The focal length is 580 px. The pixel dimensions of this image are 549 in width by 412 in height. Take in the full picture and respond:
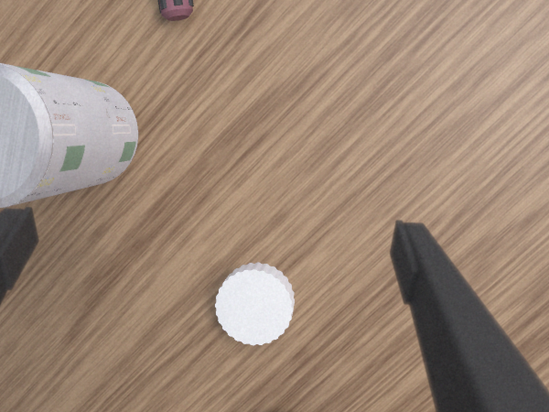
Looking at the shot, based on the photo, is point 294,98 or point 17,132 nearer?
point 17,132

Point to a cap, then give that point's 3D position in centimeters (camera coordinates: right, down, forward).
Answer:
(255,304), at (-1.2, 6.0, 35.5)

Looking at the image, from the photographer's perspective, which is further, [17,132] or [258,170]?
[258,170]

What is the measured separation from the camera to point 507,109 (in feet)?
1.127

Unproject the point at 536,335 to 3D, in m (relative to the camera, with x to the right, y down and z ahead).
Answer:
(0.158, 0.078, 0.359)

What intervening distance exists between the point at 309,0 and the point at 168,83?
9.9cm

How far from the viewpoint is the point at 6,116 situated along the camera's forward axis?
24.8cm

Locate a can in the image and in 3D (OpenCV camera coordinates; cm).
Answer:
[21, 134], at (-11.0, -3.1, 24.8)

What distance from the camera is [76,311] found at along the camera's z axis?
15.30 inches

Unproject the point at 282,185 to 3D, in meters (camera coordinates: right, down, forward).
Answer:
(0.005, -0.013, 0.363)

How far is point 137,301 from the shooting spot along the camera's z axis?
1.257 feet

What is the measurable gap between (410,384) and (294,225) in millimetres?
124

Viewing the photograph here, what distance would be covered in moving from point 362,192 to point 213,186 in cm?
9.3

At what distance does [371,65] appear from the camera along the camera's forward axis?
13.70 inches

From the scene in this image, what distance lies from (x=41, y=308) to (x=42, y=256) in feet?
0.117

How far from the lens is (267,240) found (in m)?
0.369

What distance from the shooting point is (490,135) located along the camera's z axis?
0.347 meters

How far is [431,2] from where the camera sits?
1.115 ft
